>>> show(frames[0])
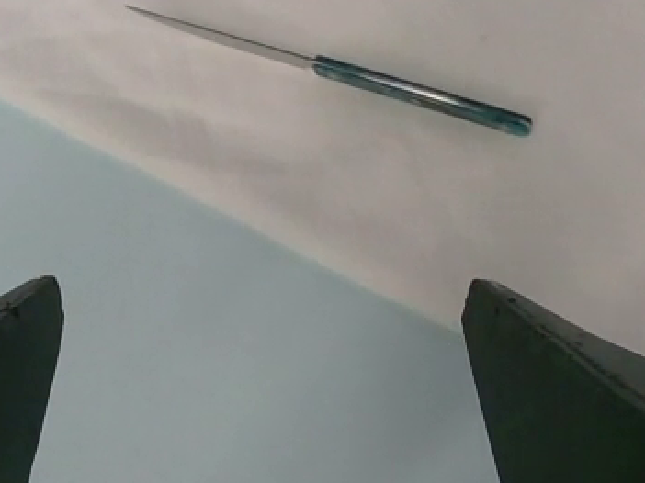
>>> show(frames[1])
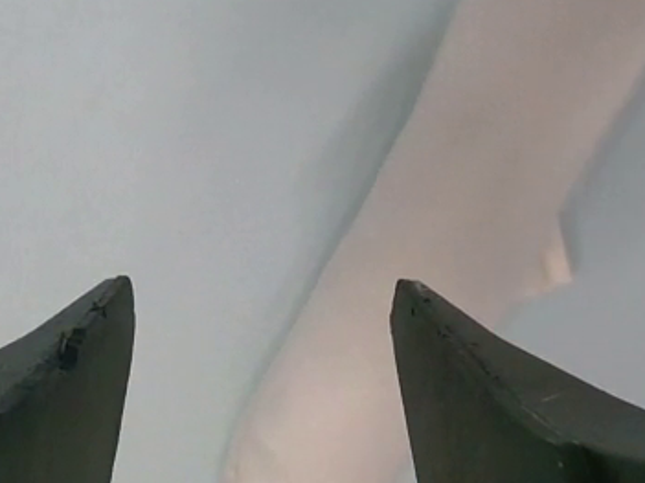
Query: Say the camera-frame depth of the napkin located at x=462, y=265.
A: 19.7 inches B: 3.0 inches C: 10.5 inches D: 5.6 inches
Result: C
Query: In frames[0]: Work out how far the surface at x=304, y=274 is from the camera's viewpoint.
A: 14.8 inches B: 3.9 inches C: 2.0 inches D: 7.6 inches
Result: A
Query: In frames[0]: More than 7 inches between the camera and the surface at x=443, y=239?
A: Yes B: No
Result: A
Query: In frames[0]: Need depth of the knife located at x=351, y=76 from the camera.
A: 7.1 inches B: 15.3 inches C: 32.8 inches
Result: B
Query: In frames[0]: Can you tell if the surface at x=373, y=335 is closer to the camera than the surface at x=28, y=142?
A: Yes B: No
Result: A
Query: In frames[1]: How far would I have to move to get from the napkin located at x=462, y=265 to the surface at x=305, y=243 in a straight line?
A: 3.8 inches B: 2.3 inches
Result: B
